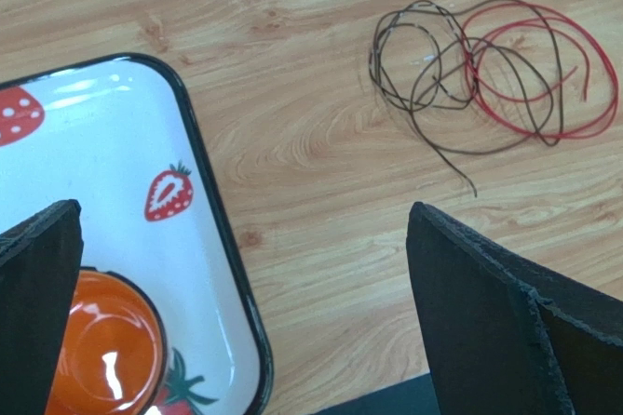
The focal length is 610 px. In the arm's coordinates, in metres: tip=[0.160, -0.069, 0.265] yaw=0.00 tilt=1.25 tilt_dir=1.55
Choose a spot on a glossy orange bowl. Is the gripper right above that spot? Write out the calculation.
Glossy orange bowl: pixel (113, 343)
Spot straight below the gripper: (225, 317)
Offset right in the image: about -0.056 m
Offset up in the image: about -0.021 m
Image right, in the arm's axes = (cos(yaw), sin(yaw)) = (cos(0.00), sin(0.00)) = (1.000, 0.000)
Image up, in the arm's axes = (-sin(yaw), cos(yaw)) = (0.000, 1.000)
Move = offset right * image right + offset up * image up = -0.056 * (1.000, 0.000) + (-0.021) * (0.000, 1.000) = (-0.056, -0.021) m
Goal = tip + move = (0.160, -0.069) + (-0.056, -0.021) = (0.104, -0.090) m
Distance to move = sqrt((-0.056)^2 + (-0.021)^2) = 0.060 m
Lined up (within 0.02 m)? 0.060 >= 0.02, so no
